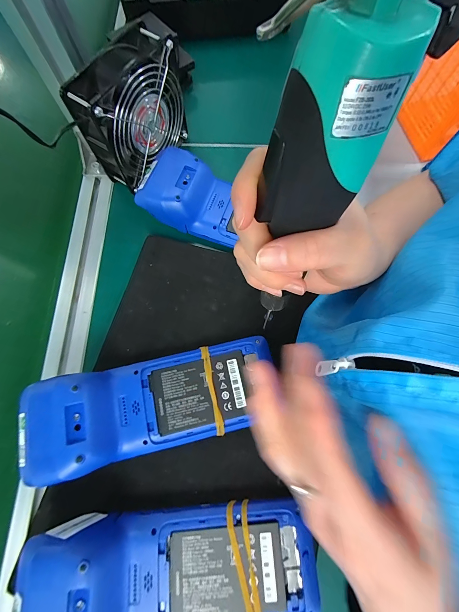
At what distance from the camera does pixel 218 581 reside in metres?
0.219

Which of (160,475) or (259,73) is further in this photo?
(259,73)

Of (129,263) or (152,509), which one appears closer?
(152,509)

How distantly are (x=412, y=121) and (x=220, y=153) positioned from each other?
1.343 metres

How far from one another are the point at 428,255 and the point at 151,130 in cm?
30.3

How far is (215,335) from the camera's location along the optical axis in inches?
11.32

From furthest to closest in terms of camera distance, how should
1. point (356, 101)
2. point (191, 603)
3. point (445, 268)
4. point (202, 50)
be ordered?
point (202, 50) > point (191, 603) > point (445, 268) > point (356, 101)

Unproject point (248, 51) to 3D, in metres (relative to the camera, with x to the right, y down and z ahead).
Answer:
(0.030, -0.403, 0.416)

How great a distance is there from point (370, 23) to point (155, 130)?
0.290 m

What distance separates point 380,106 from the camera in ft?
0.288

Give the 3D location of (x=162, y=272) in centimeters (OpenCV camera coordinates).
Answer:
(-7.8, -3.9, 30.8)

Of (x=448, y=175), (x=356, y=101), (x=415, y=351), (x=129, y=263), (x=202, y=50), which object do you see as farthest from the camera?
(x=202, y=50)

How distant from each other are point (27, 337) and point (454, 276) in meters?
0.907

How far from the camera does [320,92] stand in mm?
85

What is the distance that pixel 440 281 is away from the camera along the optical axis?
0.169 meters

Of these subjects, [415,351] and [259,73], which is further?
[259,73]

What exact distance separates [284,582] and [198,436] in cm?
13.0

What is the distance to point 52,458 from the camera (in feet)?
0.694

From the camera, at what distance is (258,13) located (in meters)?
0.386

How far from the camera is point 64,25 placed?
240mm

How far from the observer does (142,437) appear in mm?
244

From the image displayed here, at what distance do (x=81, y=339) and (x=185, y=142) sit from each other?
0.288m

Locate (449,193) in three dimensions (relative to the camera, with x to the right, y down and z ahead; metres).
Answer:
(0.199, -0.101, 0.241)
